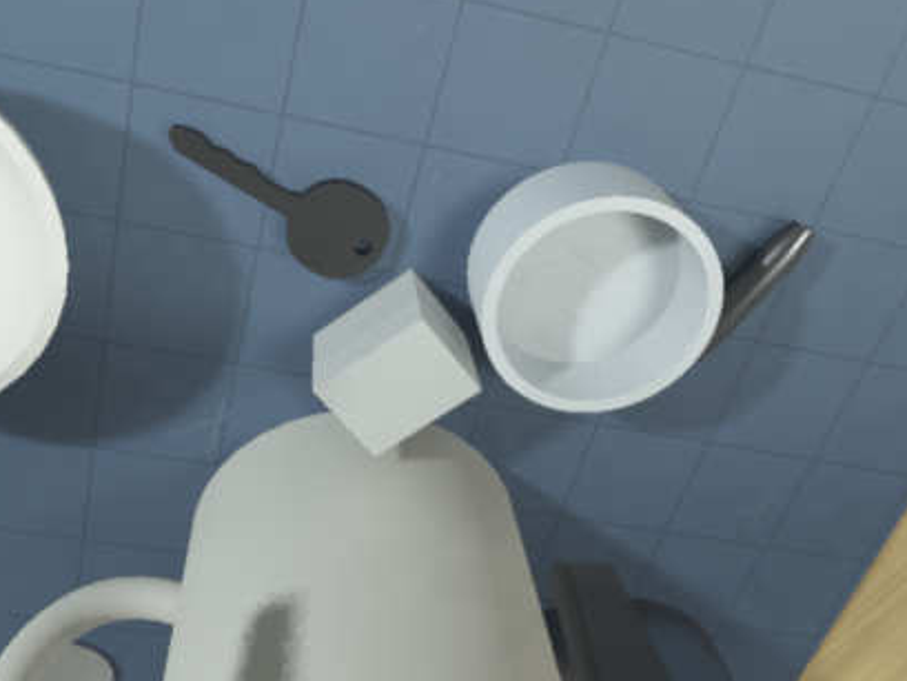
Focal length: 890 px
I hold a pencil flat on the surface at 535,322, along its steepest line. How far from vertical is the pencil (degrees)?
about 90°

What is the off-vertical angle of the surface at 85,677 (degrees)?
about 90°

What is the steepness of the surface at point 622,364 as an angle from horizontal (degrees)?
about 89°

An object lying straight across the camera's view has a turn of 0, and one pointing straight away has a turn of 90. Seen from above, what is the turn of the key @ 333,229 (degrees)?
about 46°

